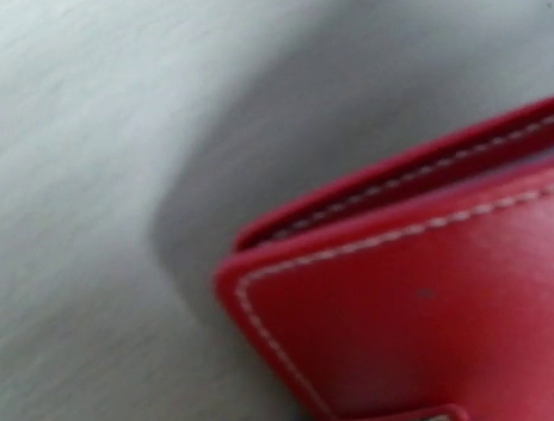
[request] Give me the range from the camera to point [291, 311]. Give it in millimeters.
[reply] Approx. 72 millimetres
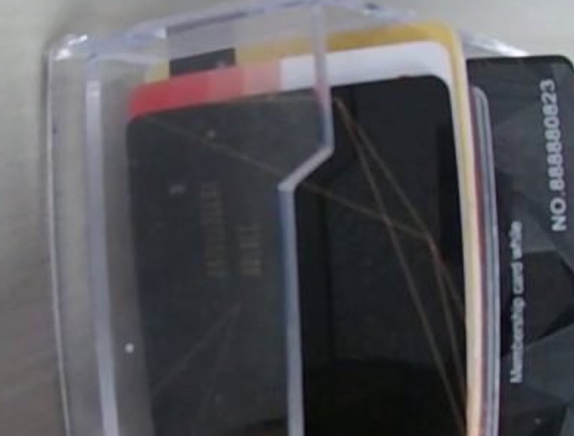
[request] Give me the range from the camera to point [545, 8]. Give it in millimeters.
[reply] Approx. 349 millimetres
